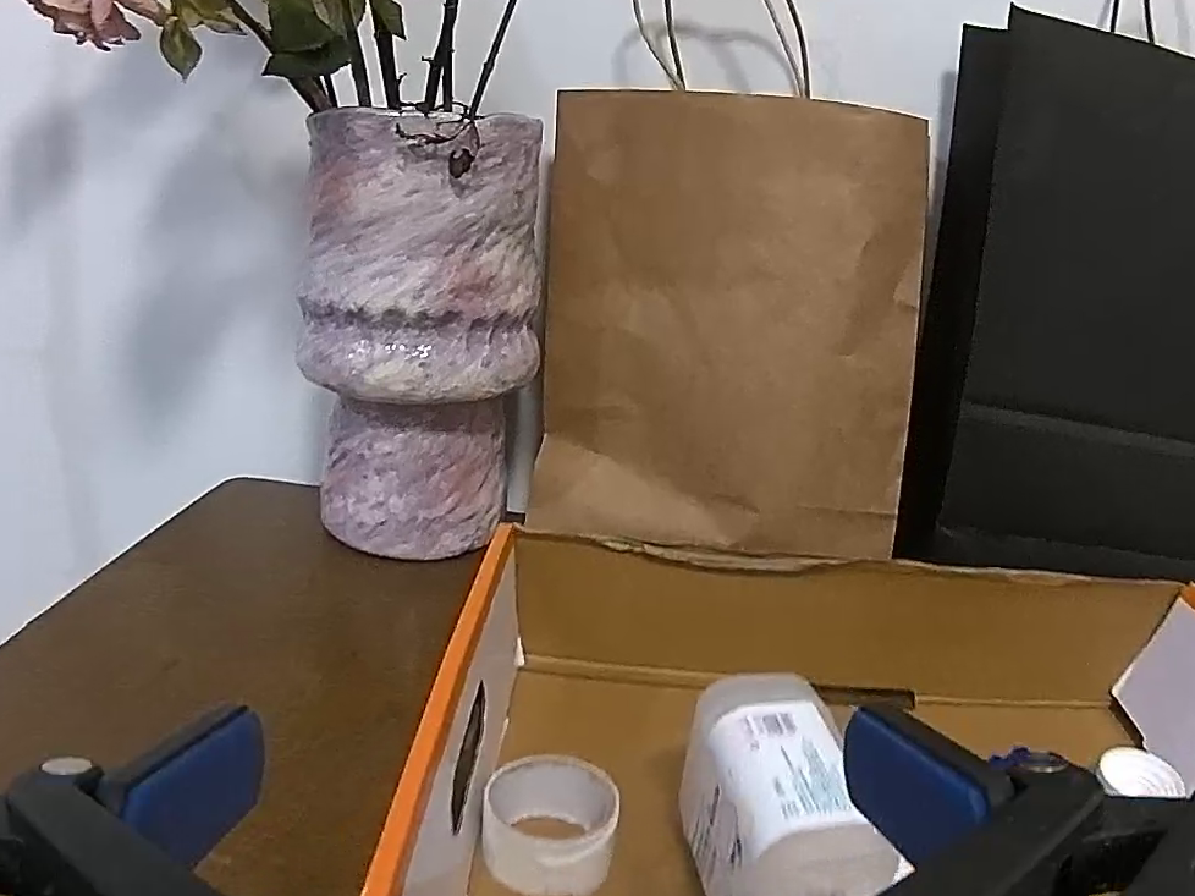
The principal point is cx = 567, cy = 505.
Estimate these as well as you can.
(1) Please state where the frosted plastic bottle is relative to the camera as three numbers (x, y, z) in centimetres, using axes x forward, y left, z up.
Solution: (21.8, -5.8, -9.3)
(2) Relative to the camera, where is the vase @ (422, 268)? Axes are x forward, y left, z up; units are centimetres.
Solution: (42.9, 6.5, 10.5)
